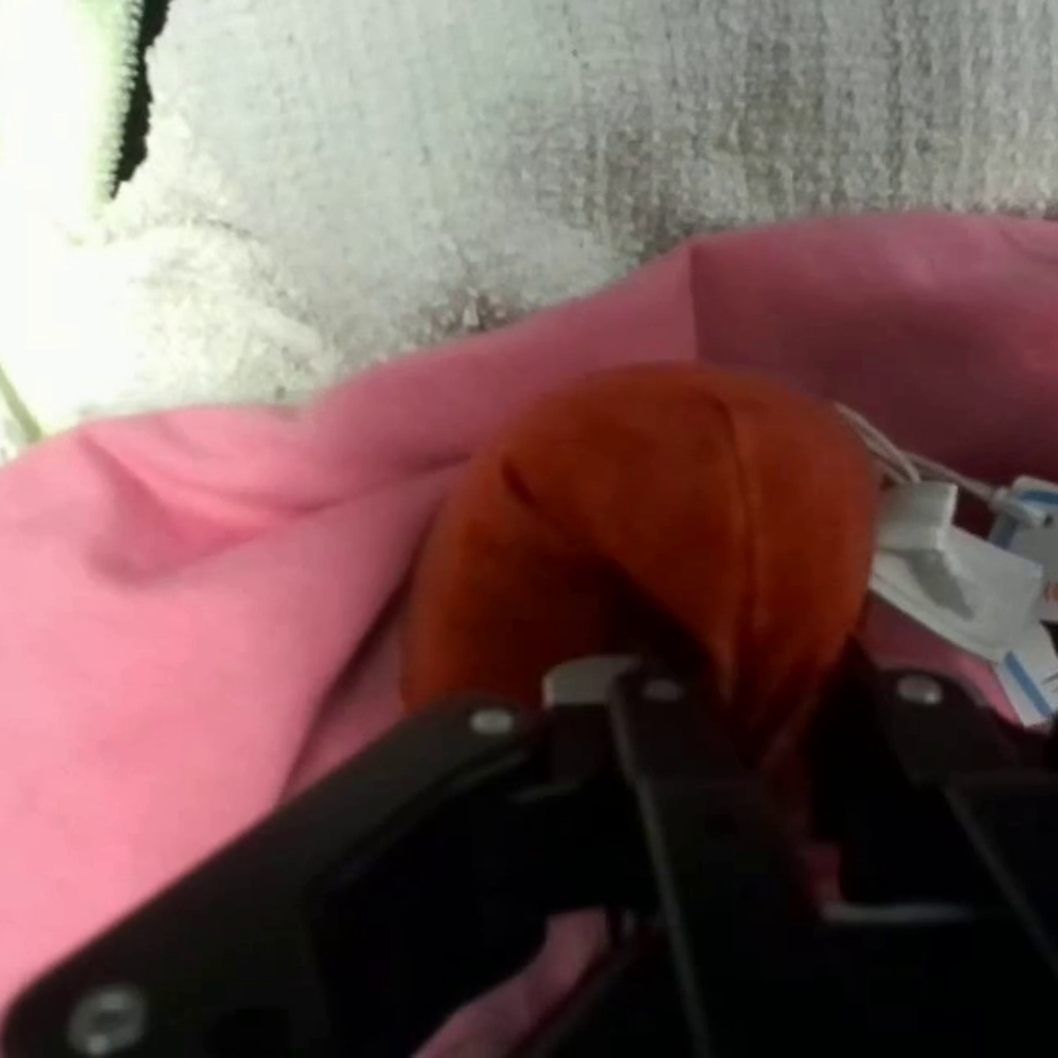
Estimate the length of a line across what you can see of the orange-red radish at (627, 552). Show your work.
Real span ≈ 5.7 cm
Edge pixels: (440, 509), (863, 607)
Span in pixels = √((863 − 440)² + (607 − 509)²) = 434 px
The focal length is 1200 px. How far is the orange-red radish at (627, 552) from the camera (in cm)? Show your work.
Distance from the camera = focal length × real span / span in pixels = 1200 × 5.7 / 434 = 15.8 cm
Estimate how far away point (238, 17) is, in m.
0.205
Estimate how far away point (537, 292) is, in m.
0.196
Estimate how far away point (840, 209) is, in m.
0.193
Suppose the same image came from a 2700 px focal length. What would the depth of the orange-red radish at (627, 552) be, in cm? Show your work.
Distance from the camera = focal length × real span / span in pixels = 2700 × 5.7 / 434 = 35.5 cm
